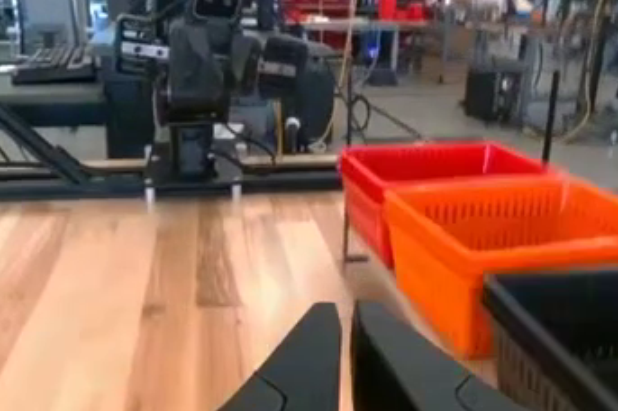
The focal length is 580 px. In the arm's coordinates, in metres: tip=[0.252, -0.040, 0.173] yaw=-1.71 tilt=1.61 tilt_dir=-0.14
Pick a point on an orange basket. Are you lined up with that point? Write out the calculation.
Orange basket: at (516, 224)
Where the gripper would land if lowered vertically: below the picture
Error right in the picture ≈ 0.164 m
Error up in the picture ≈ 0.329 m
Picture right, in the arm's axes = (cos(yaw), sin(yaw)) = (cos(-1.71), sin(-1.71)) = (-0.139, -0.990)
Picture up, in the arm's axes = (-sin(yaw), cos(yaw)) = (0.990, -0.139)
Move = error right * picture right + error up * picture up = 0.164 * (-0.139, -0.990) + 0.329 * (0.990, -0.139) = (0.303, -0.208) m
Target = tip + move = (0.252, -0.040) + (0.303, -0.208) = (0.555, -0.248) m
Length of the move = sqrt(0.303^2 + (-0.208)^2) = 0.368 m
Lined up (within 0.02 m)? 0.368 >= 0.02, so no
